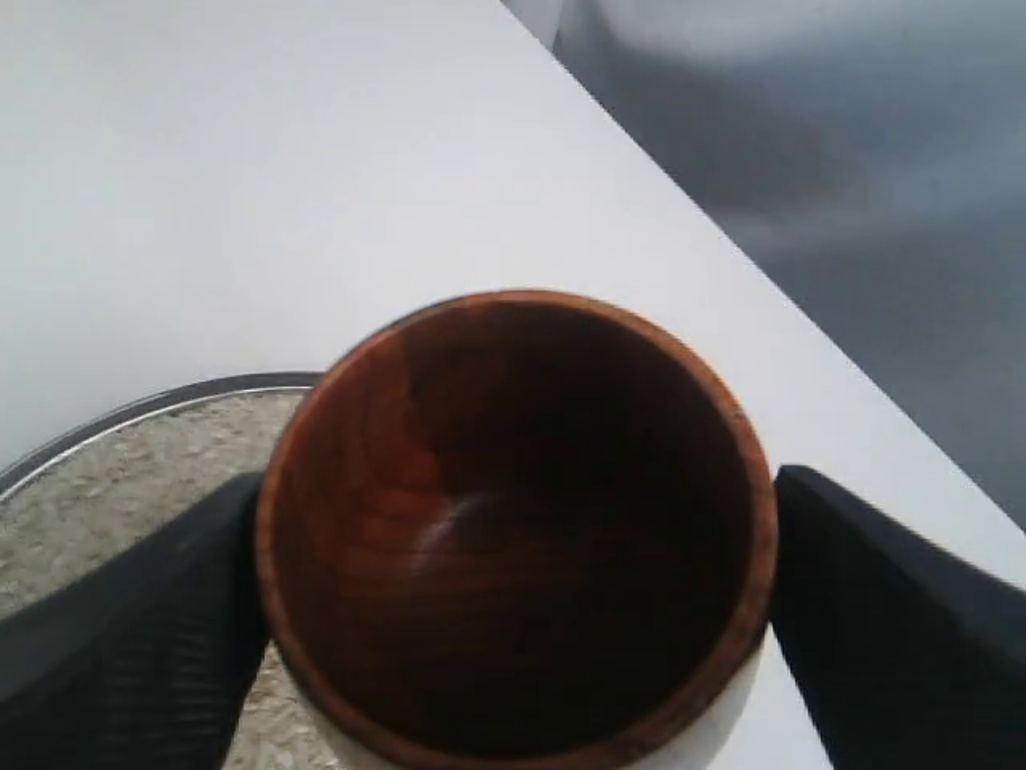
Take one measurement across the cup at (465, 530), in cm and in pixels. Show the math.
True span ≈ 6.6 cm
Opposite edges: (255, 530), (776, 530)
Span in the image = 776 - 255 = 521 px
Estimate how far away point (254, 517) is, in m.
0.108
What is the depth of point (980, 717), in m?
0.070
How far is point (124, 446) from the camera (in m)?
0.264
